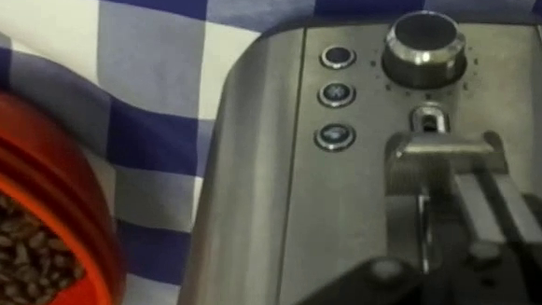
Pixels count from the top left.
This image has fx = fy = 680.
- depth of the lever (centimetres): 17
- dist the round knob at pixel x=424, y=53 to the lever at pixel x=443, y=157 (centimetres): 4
